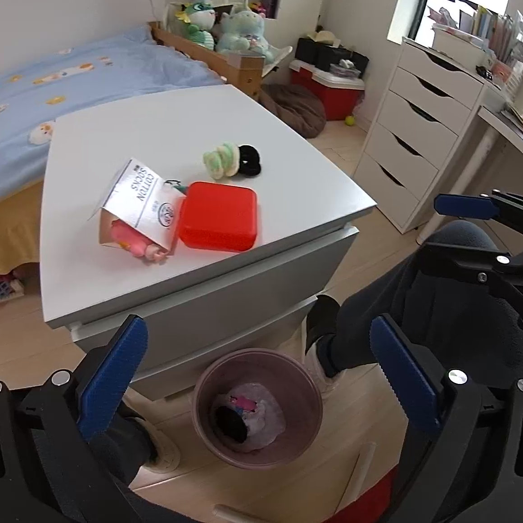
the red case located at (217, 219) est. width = 6.2 centimetres
